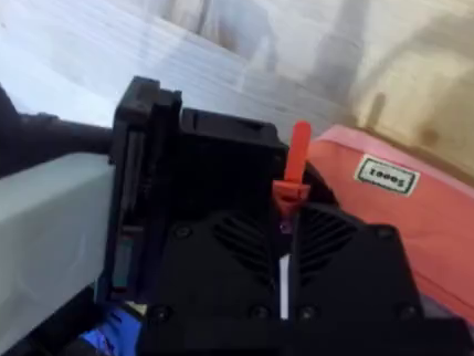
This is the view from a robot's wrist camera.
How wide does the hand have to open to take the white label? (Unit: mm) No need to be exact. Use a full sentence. To fit around the white label, the fingers should spread 18mm.
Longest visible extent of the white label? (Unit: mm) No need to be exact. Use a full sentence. From one end to the other, the white label is roughly 38mm.
